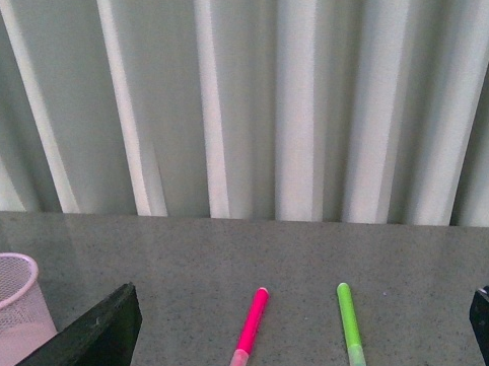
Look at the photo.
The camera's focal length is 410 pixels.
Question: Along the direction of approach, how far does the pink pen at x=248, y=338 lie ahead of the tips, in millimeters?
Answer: 222

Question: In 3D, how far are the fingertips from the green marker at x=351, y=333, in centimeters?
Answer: 35.6

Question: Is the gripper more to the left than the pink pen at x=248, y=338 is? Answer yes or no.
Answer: No

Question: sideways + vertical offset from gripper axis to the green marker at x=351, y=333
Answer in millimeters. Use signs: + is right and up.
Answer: 83, -261

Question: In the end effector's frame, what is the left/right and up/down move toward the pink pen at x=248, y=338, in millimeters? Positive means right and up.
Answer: -27, -262

